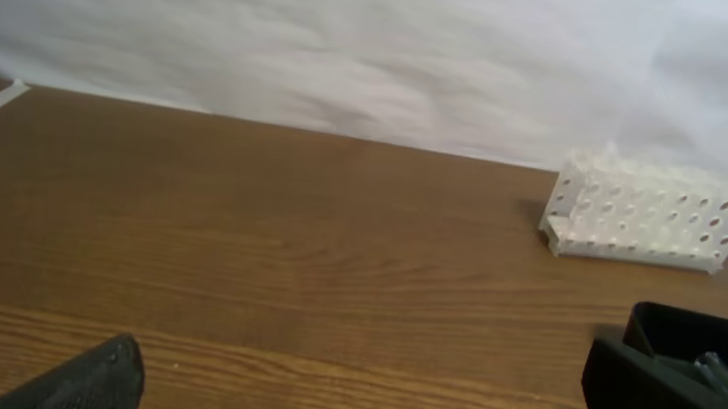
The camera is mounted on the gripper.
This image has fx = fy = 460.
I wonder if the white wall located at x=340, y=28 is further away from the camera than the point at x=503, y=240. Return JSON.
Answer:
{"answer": true}
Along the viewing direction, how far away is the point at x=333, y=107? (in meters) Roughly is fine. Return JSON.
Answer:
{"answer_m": 0.62}
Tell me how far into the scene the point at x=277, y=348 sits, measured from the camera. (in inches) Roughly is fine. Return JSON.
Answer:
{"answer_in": 12}
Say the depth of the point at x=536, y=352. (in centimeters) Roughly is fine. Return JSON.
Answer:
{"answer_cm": 34}
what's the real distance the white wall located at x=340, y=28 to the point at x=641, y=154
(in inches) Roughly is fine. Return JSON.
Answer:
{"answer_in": 17}
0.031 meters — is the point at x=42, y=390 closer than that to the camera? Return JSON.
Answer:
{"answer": false}
